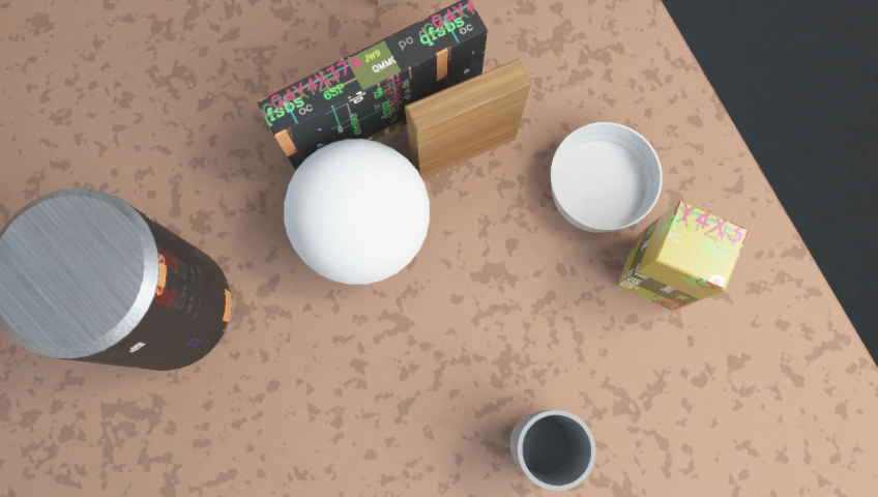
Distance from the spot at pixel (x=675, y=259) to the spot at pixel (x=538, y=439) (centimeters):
12.2 cm
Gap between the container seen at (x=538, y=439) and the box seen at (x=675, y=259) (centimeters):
7.3 cm
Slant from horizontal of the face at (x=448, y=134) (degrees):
90°
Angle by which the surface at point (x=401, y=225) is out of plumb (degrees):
42°
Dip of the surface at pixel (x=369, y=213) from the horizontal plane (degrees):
22°
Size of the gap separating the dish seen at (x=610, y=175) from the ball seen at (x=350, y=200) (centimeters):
6.4 cm
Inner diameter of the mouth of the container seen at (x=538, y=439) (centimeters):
3.1 cm
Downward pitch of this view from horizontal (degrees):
79°
